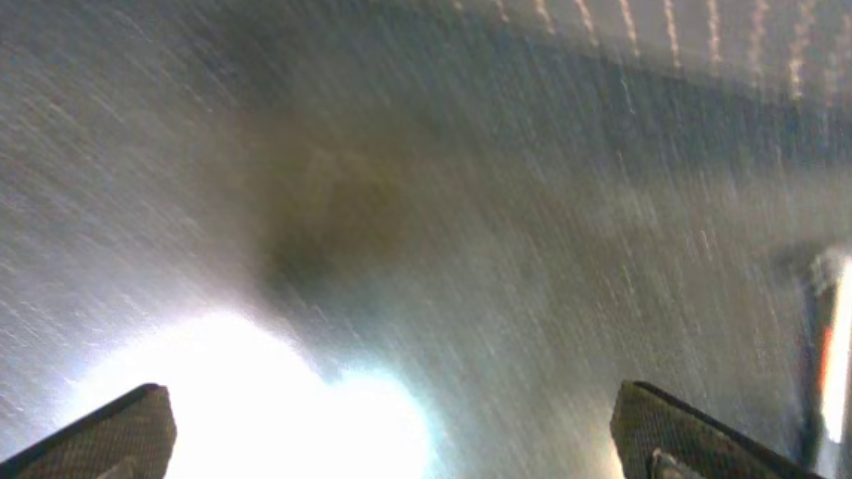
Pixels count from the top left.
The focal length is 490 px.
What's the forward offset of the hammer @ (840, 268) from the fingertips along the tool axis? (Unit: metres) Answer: 0.175
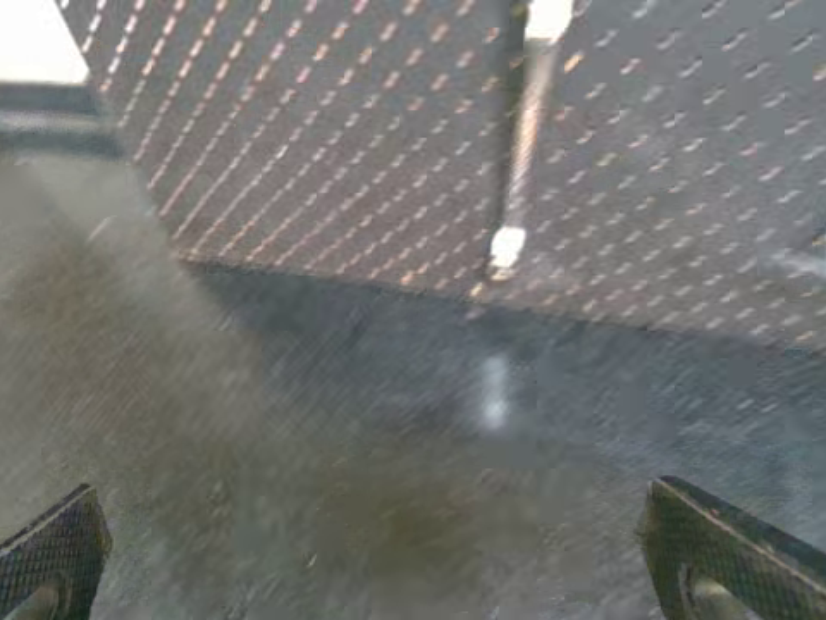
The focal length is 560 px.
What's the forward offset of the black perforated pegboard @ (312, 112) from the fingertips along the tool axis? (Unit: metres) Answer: 0.274
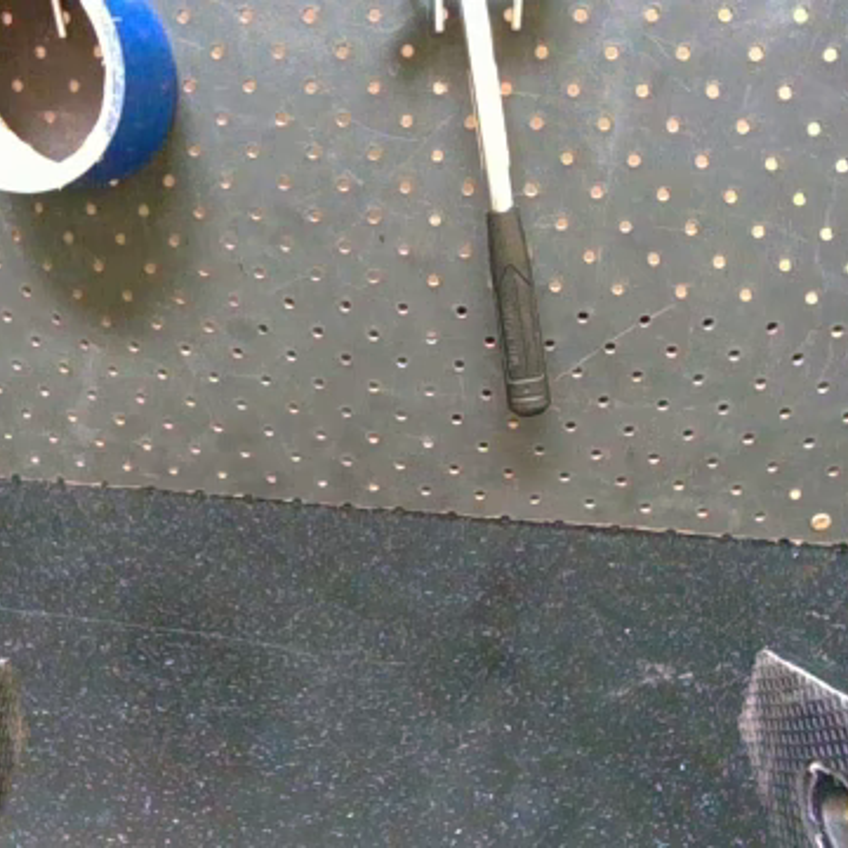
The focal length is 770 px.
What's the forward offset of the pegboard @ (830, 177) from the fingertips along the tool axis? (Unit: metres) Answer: 0.233
